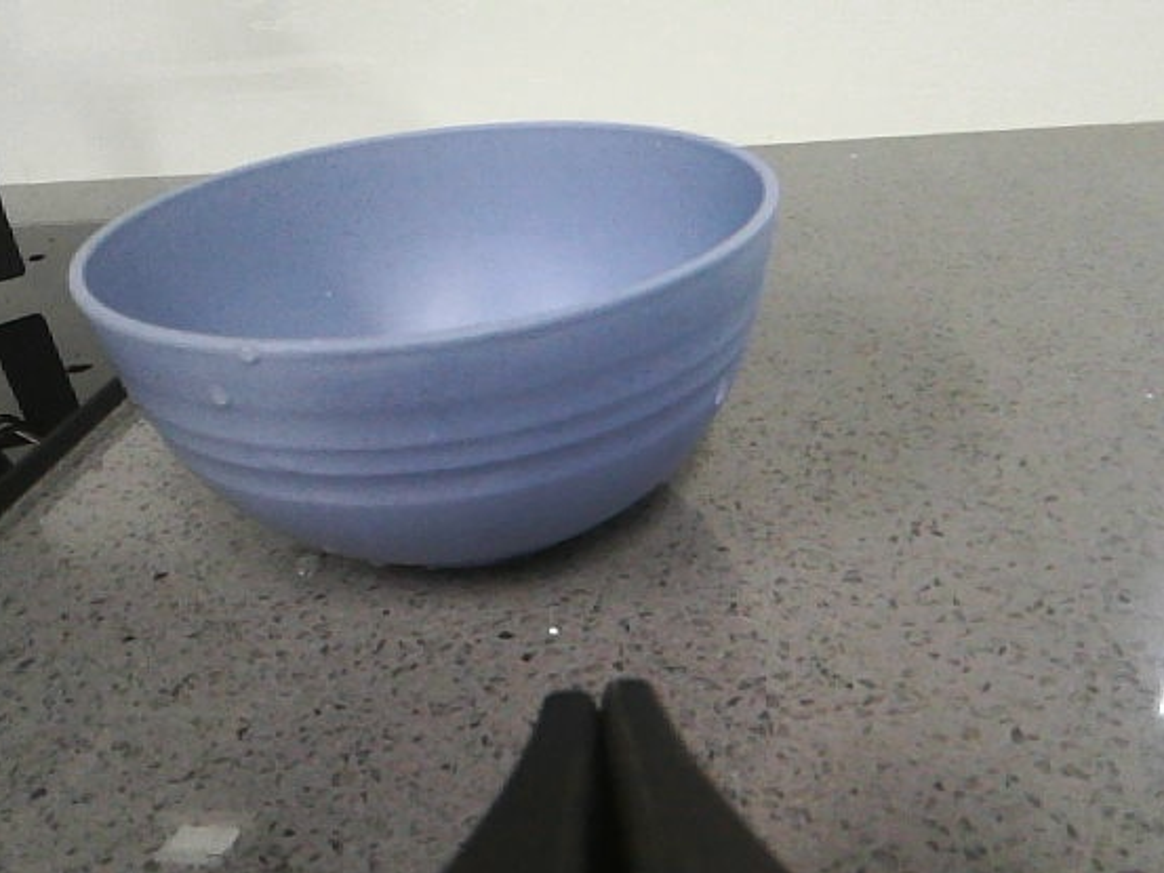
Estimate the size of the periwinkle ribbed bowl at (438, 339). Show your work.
Actual span ≈ 12.1 cm
Edge pixels: (118, 371), (750, 326)
Apparent span = √((750 − 118)² + (371 − 326)²) = 634 px
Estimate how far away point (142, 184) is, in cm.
55.8
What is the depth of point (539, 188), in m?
0.292
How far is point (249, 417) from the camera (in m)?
0.177
